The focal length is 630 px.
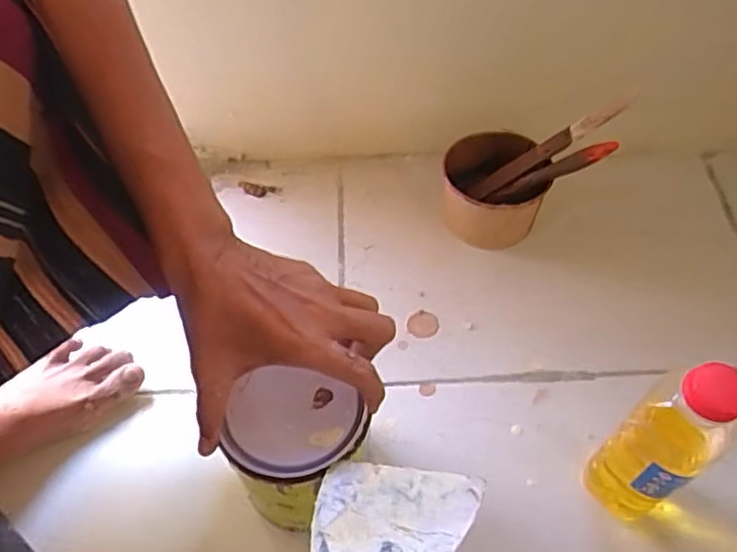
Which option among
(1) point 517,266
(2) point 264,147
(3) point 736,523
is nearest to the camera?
(3) point 736,523

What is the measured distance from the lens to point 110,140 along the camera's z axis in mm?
327

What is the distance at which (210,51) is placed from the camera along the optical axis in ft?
2.061

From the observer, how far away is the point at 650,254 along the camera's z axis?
0.630 m

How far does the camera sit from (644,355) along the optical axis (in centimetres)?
56.5

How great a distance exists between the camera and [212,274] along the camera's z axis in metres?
0.353

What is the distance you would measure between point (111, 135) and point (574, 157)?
403mm

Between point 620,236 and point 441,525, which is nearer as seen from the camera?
point 441,525

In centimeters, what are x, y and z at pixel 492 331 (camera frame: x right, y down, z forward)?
(11.4, 5.1, 58.3)

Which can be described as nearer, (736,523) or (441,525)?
(441,525)

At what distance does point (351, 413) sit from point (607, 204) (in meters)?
0.394

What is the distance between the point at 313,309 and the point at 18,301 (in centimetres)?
19.0

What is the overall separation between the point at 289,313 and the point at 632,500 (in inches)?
10.81

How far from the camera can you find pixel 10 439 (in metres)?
0.491

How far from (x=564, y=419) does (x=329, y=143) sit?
1.280ft

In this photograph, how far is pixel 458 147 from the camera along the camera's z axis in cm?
62.7

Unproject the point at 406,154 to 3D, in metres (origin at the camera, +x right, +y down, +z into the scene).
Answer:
(0.043, -0.136, 0.710)

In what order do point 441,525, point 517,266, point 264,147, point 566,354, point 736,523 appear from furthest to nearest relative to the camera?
point 264,147
point 517,266
point 566,354
point 736,523
point 441,525

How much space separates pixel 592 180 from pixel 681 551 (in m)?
0.363

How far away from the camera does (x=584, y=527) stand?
0.483 meters

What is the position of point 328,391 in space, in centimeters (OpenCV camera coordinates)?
(-2.6, 7.5, 41.5)

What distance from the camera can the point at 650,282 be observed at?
0.614 metres

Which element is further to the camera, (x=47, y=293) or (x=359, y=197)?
(x=359, y=197)
